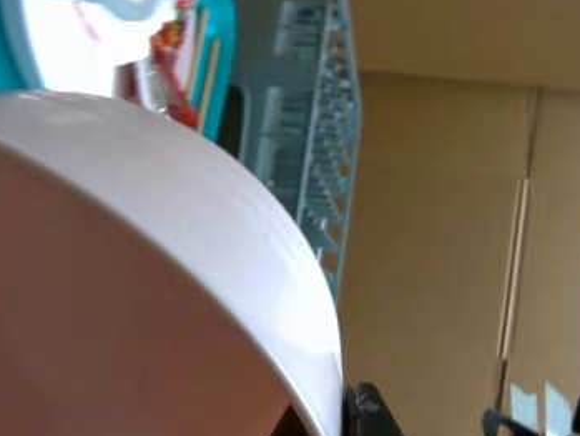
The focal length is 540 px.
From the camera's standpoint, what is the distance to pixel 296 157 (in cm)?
53.4

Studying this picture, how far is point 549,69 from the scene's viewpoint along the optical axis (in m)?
1.017

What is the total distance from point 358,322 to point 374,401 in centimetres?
106.0

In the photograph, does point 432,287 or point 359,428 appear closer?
point 359,428

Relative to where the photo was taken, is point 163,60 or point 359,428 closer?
point 359,428

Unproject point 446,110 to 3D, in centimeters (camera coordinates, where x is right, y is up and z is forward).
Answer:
(34.1, 23.3, 114.6)

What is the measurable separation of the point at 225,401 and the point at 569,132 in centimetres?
117.9

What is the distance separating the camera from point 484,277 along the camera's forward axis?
42.69 inches

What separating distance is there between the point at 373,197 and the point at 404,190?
0.226ft

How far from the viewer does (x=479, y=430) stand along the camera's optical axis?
104.4 centimetres

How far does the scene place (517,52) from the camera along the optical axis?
964mm

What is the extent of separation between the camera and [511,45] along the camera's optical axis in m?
0.944

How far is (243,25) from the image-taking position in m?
0.559

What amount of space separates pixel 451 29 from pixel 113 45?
722 mm

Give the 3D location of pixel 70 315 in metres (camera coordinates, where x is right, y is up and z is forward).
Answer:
(-0.047, -0.021, 0.121)

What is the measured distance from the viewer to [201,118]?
19.57 inches

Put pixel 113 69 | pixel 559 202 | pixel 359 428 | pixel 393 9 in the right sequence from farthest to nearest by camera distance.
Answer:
pixel 559 202
pixel 393 9
pixel 113 69
pixel 359 428

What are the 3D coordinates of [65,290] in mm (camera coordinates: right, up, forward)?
(-47, -15, 119)

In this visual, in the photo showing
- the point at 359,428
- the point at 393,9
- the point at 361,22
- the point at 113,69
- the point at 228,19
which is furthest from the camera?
the point at 361,22

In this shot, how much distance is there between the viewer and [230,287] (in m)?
0.065

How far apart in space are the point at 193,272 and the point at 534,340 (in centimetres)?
115.0

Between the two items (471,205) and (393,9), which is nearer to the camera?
(393,9)

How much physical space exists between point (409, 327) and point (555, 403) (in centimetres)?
33.1
